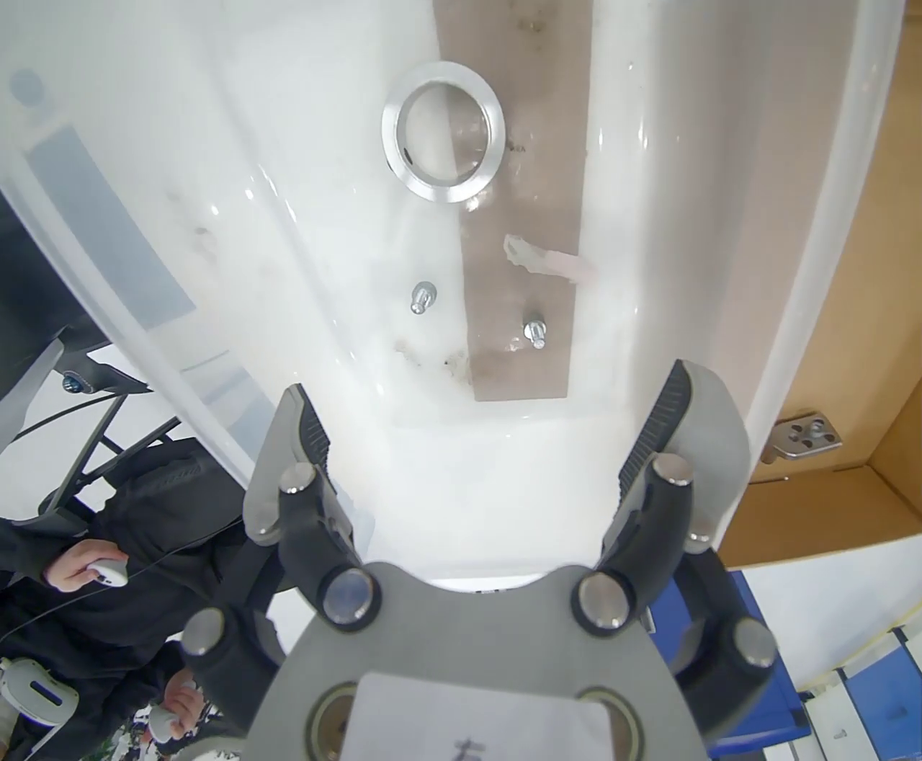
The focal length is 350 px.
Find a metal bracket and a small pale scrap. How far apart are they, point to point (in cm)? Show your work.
Metal bracket: pixel (802, 437), depth ≈ 22.8 cm
Small pale scrap: pixel (551, 262), depth ≈ 18.1 cm
Gap in the image plane ≈ 21.0 cm
Depth gap = 22.8 - 18.1 = 4.7 cm
Total distance = √(gap in the image plane² + depth gap²) = √(21.0² + 4.7²) = 21.5 cm
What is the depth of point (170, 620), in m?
0.72
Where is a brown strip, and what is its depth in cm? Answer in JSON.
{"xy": [518, 215], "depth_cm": 16.7}
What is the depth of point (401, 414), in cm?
24.7
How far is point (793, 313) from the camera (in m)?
0.09
